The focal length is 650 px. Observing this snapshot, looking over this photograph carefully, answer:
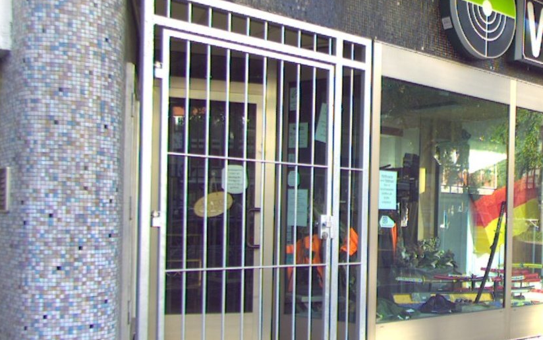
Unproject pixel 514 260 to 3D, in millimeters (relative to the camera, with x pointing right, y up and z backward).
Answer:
(2884, -1024, -7388)

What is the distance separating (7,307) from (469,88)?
3913mm

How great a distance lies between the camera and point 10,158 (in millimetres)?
4081

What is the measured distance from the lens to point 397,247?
718 centimetres

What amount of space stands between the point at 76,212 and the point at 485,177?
4700mm

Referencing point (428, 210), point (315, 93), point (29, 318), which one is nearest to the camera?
point (29, 318)

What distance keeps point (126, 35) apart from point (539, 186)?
17.9 feet

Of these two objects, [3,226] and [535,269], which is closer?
[3,226]

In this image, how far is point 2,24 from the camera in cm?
408

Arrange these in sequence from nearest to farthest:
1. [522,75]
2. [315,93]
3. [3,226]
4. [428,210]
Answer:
1. [3,226]
2. [315,93]
3. [522,75]
4. [428,210]

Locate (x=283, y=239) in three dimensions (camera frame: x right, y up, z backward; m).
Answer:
(0.12, -0.56, -5.62)

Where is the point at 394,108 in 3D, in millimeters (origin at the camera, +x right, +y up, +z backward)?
(2465, 1191, -12981)

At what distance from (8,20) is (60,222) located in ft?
3.80

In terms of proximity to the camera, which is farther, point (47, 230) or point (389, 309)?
point (389, 309)

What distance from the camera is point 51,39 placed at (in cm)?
382

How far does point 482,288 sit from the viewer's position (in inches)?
253

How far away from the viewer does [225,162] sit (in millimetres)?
4584

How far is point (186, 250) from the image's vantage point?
383 inches

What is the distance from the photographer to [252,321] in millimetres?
5636

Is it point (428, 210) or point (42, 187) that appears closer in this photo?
point (42, 187)

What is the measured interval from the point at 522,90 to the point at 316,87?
2.46m

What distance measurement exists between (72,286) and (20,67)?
1.18 m

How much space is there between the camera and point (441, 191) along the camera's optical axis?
24.1 ft
